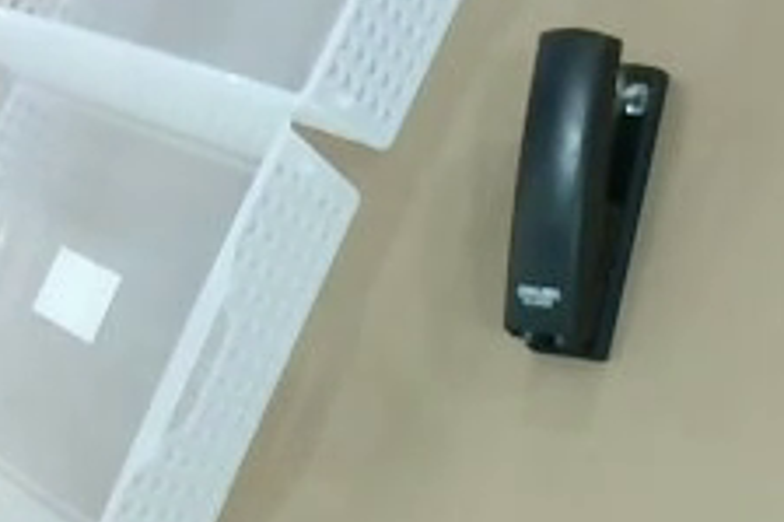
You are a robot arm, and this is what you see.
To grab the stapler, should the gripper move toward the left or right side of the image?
right
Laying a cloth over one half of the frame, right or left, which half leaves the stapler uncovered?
left
